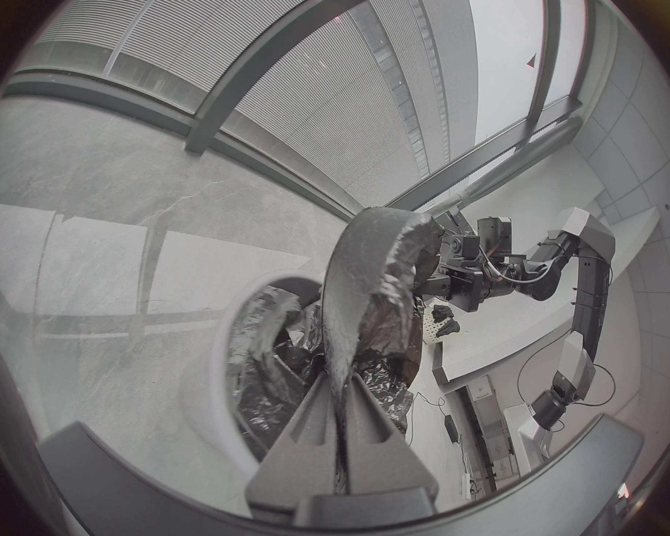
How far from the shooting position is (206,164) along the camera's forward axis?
496mm

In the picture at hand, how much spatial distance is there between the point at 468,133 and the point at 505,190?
0.826m

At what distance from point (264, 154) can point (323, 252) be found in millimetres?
511

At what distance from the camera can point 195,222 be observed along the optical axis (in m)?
0.383

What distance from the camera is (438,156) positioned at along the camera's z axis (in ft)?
3.824

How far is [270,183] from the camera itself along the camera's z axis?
2.549 feet

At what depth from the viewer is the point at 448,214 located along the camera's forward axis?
1.452 meters

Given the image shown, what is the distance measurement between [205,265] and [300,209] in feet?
1.956

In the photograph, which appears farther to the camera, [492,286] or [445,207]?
[445,207]

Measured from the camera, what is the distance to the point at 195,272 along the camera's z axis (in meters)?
0.334

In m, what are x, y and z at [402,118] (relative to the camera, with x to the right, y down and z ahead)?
(0.343, -0.767, 0.790)

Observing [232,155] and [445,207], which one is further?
[445,207]

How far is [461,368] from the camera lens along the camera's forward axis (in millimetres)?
1158

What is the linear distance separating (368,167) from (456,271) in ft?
3.363

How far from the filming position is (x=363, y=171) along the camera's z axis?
3.504 ft

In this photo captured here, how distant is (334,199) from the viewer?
1209mm

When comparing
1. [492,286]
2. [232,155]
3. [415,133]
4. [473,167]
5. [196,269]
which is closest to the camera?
[492,286]

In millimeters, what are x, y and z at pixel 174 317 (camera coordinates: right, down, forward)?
(-275, 83, 262)

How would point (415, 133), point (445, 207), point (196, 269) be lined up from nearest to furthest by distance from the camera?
point (196, 269), point (415, 133), point (445, 207)

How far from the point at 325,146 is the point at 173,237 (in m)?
0.769

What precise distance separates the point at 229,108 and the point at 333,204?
32.08 inches

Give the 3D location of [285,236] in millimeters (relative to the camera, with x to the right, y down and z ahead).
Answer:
(-177, -112, 666)

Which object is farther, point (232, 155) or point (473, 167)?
point (473, 167)
